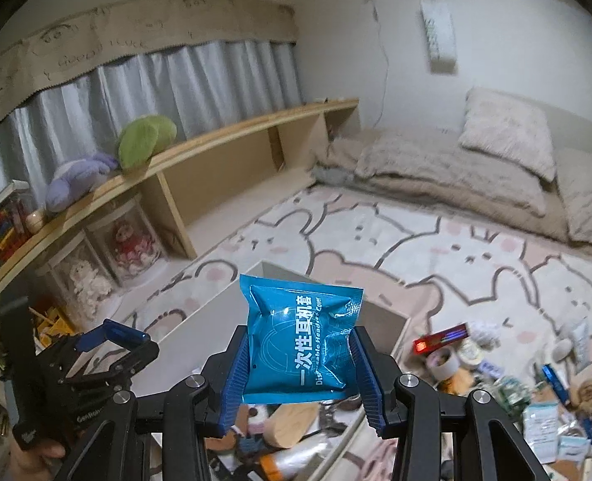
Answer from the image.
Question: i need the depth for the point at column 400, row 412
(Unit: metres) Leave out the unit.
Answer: 0.060

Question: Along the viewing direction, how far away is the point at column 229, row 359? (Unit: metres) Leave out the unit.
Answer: 0.084

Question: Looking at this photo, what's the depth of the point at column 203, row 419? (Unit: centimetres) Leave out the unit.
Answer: 5.7

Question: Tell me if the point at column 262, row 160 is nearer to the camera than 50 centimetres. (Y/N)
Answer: N

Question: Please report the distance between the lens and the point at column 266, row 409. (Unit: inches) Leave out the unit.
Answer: 10.9

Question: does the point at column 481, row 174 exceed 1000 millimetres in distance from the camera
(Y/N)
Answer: N

